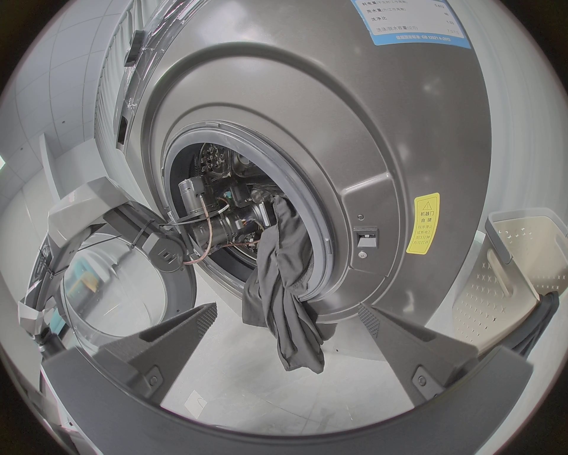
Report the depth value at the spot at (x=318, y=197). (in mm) 128 mm
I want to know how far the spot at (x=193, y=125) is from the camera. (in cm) 13.3 cm
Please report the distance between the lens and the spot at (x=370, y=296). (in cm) 17.1 cm
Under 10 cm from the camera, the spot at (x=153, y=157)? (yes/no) no
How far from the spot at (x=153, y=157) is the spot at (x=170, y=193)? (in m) 0.077 m
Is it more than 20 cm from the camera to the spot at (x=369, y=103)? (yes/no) no
